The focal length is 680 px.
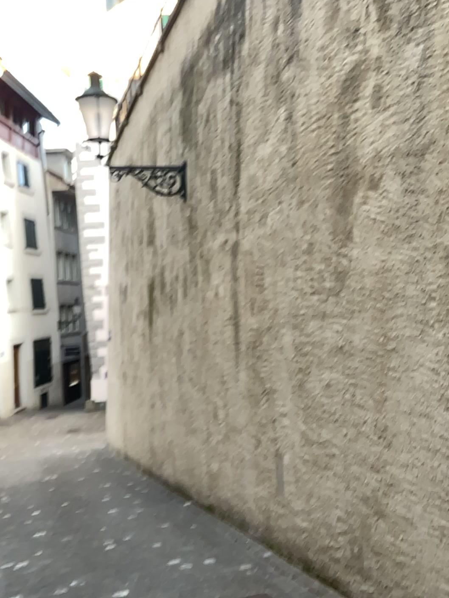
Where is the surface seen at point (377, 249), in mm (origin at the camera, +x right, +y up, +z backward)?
(769, 249, -3431)

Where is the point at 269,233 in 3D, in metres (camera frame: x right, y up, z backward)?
(0.32, 0.47, -4.92)

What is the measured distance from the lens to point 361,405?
3638 mm

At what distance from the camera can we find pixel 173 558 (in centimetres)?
478

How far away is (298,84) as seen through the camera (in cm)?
444

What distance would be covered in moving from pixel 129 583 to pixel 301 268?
2295 mm

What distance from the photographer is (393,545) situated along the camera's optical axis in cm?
335

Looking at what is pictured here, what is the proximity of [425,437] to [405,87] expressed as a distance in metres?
1.61

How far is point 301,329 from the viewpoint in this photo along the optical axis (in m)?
4.40

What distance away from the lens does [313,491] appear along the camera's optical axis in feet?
13.9

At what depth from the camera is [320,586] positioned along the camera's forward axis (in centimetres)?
410

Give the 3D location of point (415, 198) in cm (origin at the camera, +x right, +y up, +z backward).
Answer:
(87, 46, -309)

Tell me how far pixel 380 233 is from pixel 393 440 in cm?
101

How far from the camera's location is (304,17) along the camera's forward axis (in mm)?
4351

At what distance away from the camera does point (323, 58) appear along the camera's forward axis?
4049 mm
